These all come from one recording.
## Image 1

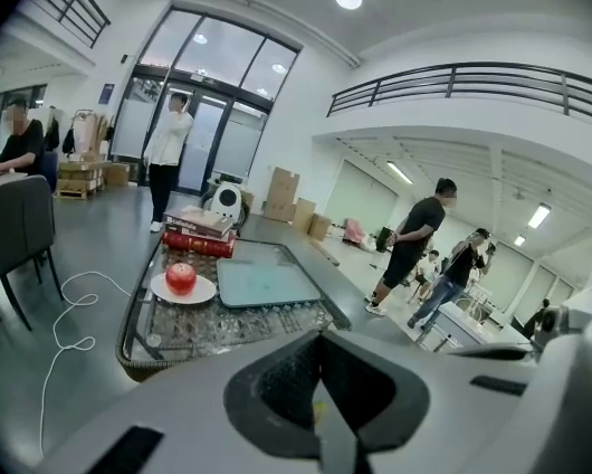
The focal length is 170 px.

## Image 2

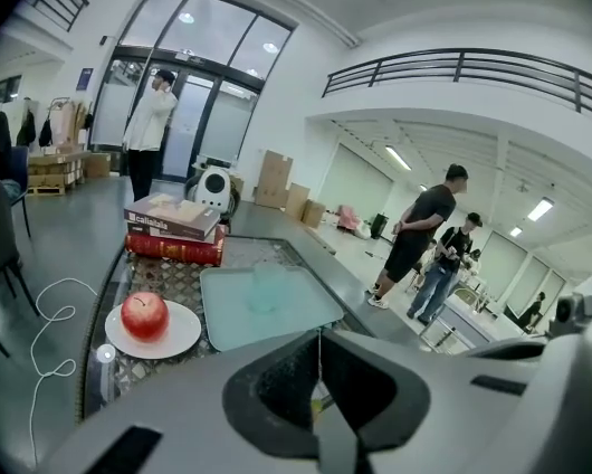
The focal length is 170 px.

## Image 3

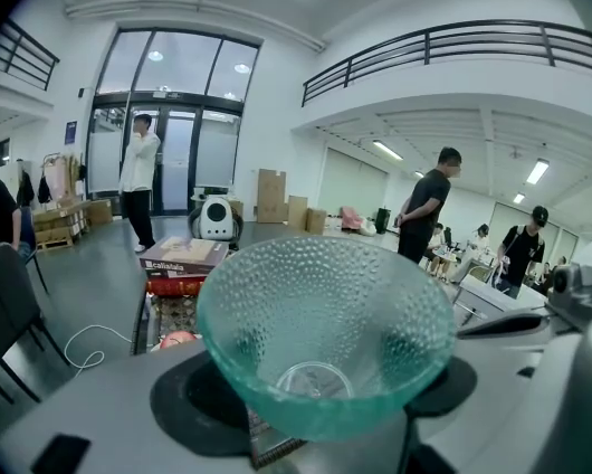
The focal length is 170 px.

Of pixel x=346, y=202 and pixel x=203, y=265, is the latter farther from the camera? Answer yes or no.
no

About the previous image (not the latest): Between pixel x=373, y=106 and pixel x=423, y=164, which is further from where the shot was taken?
pixel x=423, y=164

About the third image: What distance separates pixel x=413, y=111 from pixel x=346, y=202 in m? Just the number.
3.36

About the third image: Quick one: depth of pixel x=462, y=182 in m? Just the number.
3.66

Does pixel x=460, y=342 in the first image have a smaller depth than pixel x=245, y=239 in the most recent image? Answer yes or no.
yes

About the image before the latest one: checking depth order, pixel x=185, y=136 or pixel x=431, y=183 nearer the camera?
pixel x=185, y=136

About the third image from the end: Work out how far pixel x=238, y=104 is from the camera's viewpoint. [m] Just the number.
3.43

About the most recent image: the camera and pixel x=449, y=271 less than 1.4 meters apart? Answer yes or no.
no

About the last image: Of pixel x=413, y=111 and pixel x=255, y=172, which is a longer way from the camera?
pixel x=255, y=172

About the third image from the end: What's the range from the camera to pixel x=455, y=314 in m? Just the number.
1.12

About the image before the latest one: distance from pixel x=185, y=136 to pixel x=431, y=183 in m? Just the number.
6.84

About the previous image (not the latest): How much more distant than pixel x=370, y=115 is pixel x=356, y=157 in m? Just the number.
2.22

